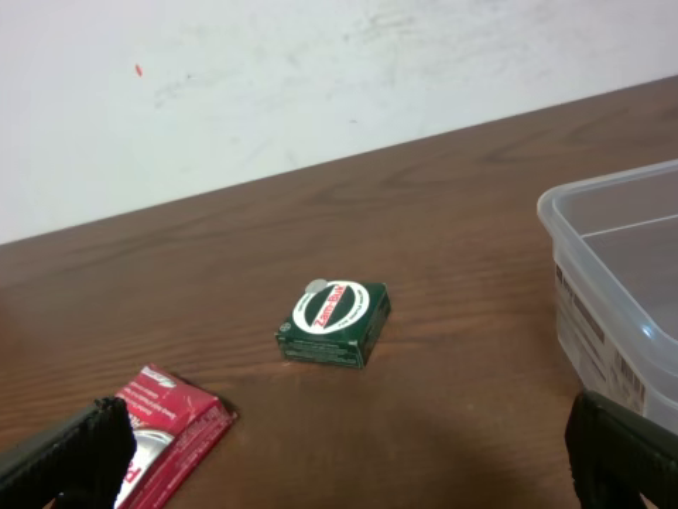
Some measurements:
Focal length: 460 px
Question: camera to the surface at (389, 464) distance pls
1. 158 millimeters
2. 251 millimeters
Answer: 2

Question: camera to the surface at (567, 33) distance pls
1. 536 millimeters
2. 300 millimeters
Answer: 1

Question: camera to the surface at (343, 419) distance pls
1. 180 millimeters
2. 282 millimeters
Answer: 2

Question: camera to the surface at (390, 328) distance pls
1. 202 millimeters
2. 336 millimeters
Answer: 2

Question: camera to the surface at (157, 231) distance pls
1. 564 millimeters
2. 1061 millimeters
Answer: 1

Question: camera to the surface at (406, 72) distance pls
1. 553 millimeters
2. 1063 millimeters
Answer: 1

